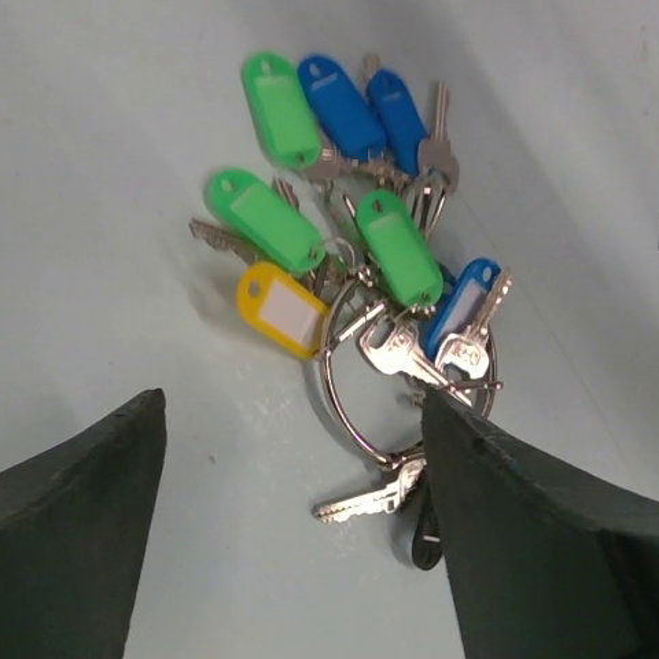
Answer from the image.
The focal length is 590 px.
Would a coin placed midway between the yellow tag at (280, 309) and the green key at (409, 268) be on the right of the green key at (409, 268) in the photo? no
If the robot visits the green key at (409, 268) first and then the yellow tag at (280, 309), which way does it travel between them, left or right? left
